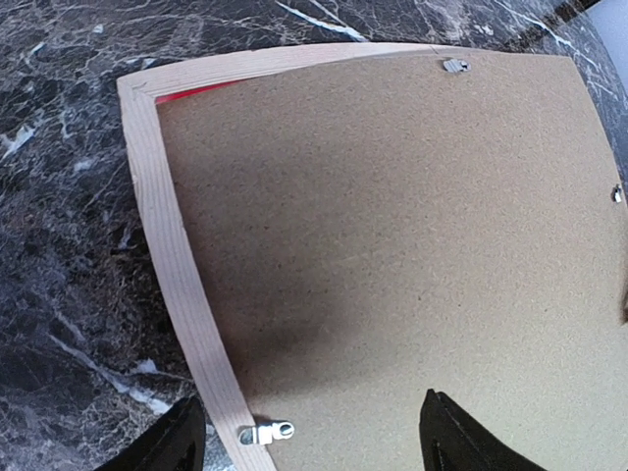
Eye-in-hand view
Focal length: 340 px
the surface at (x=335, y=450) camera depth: 133 millimetres.
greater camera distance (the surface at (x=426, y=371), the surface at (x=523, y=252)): The surface at (x=523, y=252).
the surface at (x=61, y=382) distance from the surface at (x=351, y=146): 174 millimetres.
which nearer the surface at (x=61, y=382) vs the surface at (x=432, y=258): The surface at (x=61, y=382).
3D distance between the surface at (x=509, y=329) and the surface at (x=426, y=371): 61 millimetres.
